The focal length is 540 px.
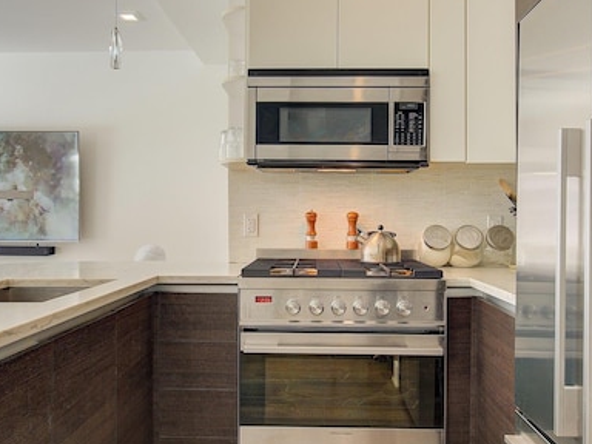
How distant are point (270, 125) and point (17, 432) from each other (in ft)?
4.98

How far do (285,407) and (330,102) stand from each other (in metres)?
1.23

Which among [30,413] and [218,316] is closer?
[30,413]

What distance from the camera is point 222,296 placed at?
2.04m

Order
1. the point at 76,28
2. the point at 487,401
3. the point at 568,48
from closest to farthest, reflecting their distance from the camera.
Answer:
the point at 568,48, the point at 487,401, the point at 76,28

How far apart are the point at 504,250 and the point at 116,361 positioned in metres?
1.82

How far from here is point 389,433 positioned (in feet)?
6.47

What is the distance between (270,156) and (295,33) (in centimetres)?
54

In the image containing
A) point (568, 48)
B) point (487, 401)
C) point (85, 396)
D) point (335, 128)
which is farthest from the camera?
point (335, 128)

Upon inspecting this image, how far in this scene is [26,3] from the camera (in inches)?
146

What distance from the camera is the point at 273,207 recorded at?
106 inches

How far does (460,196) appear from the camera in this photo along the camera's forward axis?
2.64 metres

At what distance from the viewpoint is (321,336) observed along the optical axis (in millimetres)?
1958

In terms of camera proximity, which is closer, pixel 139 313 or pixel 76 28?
pixel 139 313

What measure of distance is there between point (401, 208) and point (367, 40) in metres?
0.83

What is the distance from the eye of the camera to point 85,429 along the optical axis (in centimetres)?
142

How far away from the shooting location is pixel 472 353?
1978mm

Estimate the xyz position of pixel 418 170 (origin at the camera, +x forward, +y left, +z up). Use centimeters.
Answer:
(261, -60, 25)

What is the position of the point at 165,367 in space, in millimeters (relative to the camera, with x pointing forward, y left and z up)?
(2038, 492, -551)

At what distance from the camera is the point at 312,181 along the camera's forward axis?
2685mm

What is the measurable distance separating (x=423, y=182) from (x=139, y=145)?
311 cm

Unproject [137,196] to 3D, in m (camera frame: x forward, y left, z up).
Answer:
(4.91, 1.44, 0.23)

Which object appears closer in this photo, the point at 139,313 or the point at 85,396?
the point at 85,396
